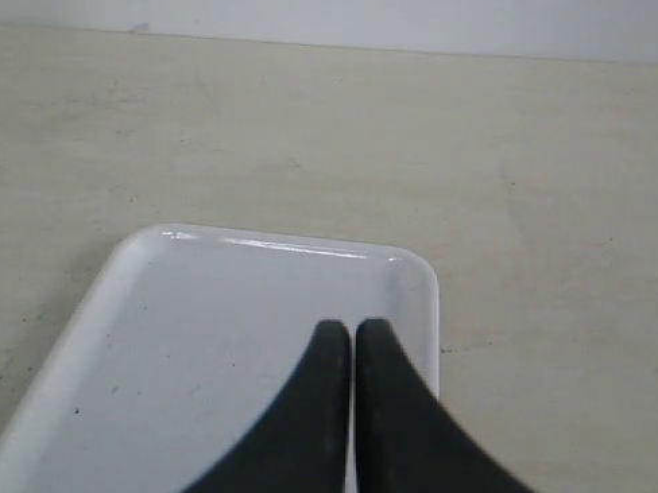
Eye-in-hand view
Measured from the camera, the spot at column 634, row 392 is 0.346 m away.
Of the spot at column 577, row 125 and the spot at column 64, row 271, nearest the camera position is the spot at column 64, row 271.
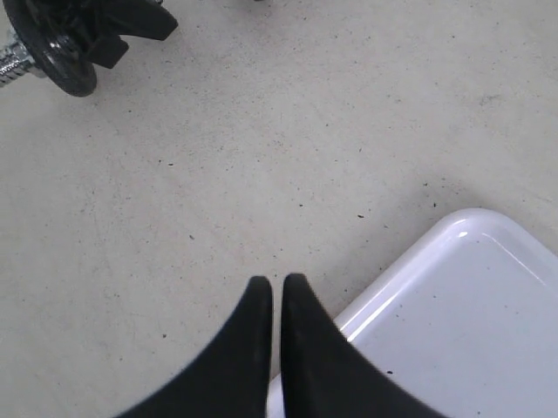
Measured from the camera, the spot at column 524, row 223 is 0.271 m away.
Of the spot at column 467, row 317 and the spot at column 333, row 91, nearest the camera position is the spot at column 467, row 317.
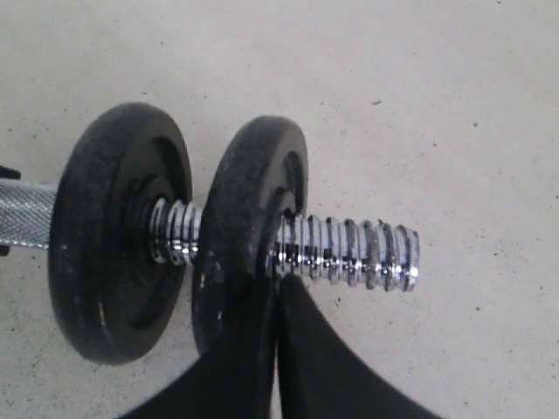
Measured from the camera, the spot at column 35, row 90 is 0.250 m away.
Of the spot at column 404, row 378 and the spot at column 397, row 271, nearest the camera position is the spot at column 397, row 271.
